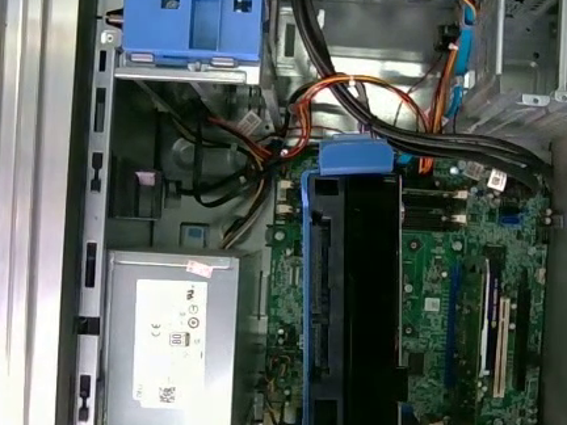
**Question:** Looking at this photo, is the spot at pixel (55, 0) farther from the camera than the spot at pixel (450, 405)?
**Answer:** yes

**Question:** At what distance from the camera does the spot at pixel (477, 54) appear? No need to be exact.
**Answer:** about 37 cm

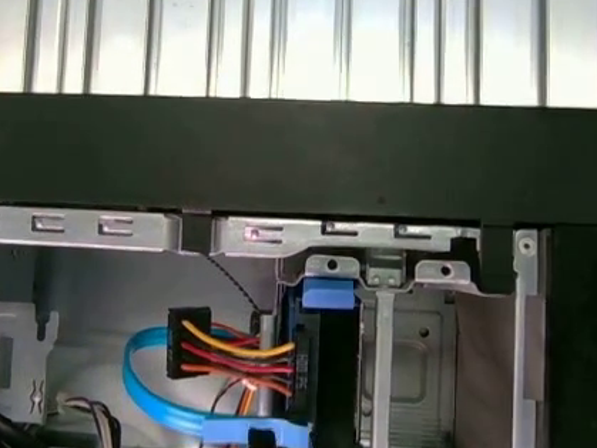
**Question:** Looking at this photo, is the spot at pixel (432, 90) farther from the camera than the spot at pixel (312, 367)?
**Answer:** yes

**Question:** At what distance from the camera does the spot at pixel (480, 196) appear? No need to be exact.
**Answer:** about 17 cm

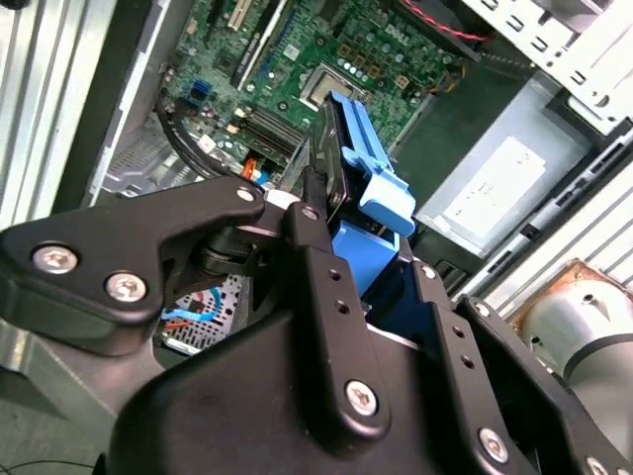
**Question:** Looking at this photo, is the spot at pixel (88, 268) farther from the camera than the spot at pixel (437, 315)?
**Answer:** no

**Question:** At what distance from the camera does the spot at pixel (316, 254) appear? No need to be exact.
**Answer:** about 9 cm

